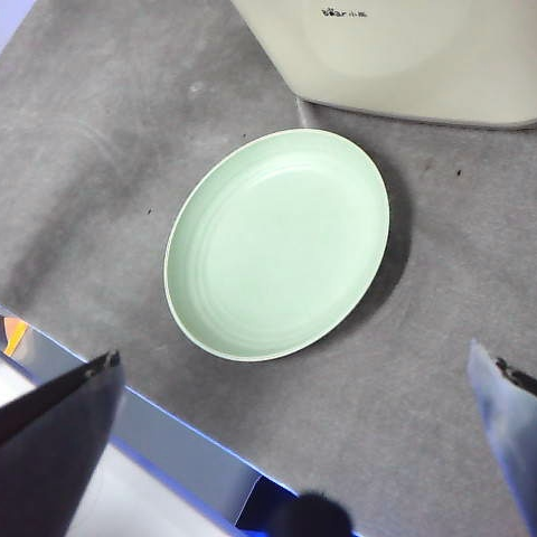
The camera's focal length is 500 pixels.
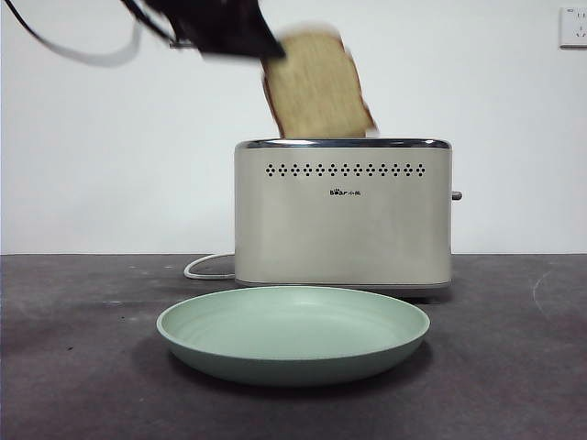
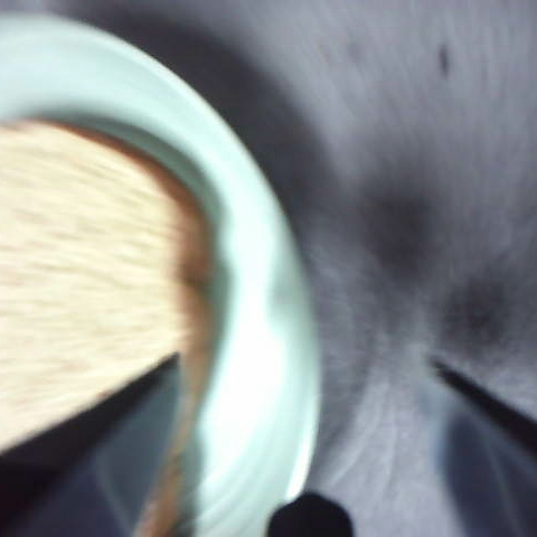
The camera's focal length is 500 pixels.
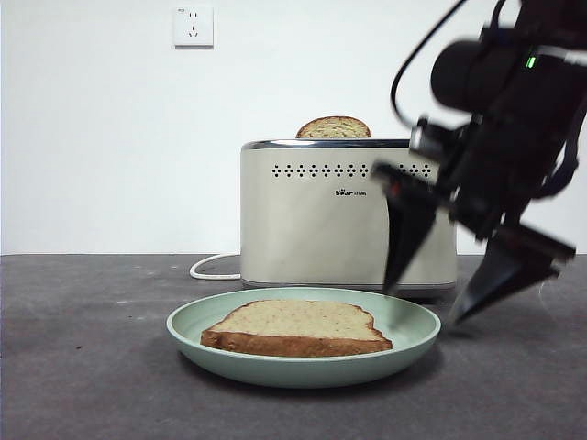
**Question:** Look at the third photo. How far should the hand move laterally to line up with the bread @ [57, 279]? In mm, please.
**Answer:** 82 mm to the left

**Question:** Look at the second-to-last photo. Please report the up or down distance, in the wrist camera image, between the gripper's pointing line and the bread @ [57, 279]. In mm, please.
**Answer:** 7 mm up

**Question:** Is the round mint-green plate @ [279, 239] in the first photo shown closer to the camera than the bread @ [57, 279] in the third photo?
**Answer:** no

